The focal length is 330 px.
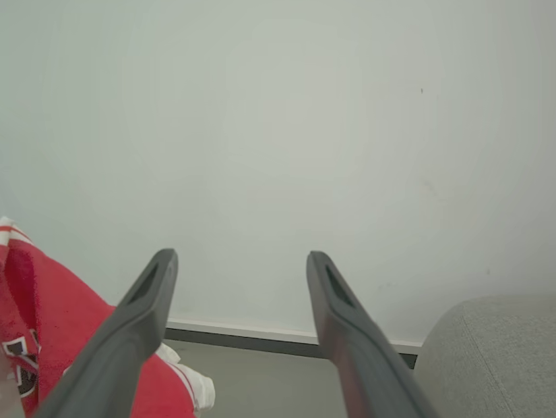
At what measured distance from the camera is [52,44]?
685mm

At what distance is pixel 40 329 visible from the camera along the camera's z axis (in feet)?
0.512

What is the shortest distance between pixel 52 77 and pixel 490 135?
34.58 inches

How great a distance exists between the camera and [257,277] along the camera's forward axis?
0.759 meters

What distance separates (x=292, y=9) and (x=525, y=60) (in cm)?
37.9

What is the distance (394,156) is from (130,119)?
1.777ft

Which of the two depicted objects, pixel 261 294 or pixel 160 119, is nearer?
pixel 160 119

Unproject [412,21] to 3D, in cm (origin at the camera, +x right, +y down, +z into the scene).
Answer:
(21.3, -29.7, 57.0)

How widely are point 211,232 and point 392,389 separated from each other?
0.705 metres

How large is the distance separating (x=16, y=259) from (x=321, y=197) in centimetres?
56.4

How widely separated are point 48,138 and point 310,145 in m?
0.621

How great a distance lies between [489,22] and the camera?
0.551m

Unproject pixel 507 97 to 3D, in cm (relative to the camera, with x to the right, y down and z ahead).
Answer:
(36.8, -17.8, 57.5)

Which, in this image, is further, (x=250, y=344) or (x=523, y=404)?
(x=250, y=344)

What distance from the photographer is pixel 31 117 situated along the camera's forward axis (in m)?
0.746

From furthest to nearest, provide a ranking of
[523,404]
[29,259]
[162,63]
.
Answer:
[162,63]
[523,404]
[29,259]

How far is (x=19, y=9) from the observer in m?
0.675

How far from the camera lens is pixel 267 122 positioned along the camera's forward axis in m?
0.656

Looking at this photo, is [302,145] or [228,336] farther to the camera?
[228,336]

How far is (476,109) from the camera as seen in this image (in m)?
0.587

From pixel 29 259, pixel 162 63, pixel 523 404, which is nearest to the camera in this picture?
pixel 29 259

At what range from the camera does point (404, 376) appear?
6.7cm

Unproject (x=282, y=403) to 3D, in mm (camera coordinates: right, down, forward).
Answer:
(9, 412, 671)
